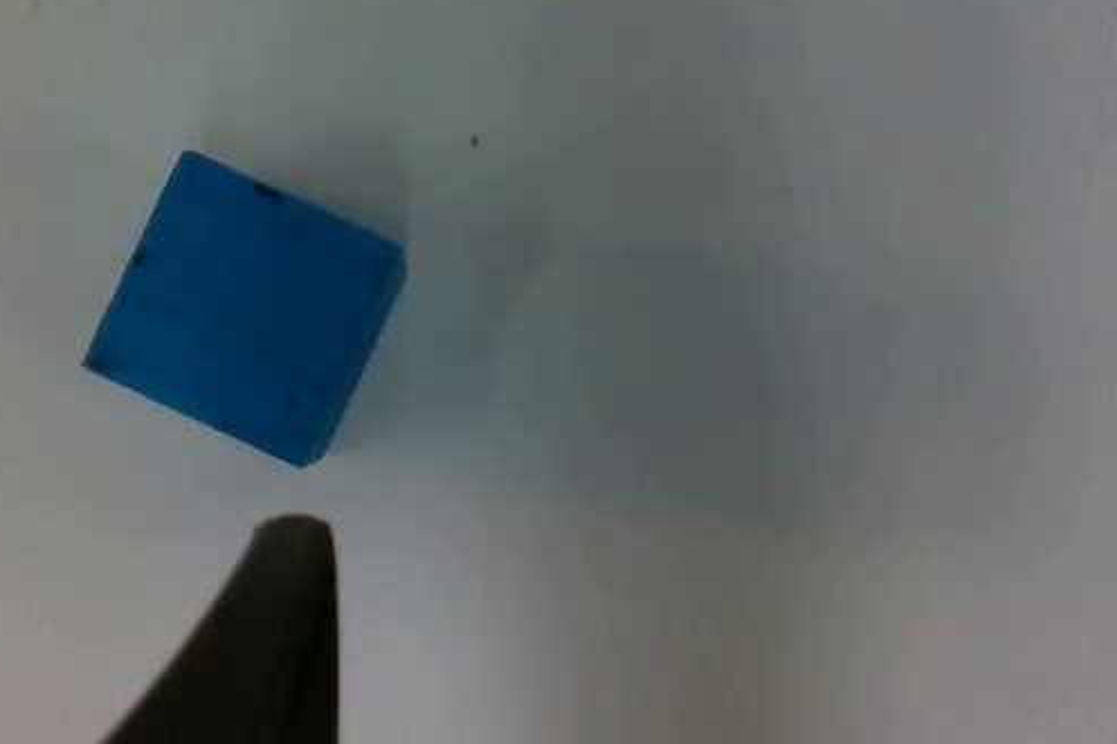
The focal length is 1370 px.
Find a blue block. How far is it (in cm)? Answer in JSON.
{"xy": [250, 304], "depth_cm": 27.7}
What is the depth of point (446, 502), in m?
0.319
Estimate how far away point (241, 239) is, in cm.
27.9
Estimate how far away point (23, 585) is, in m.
0.323
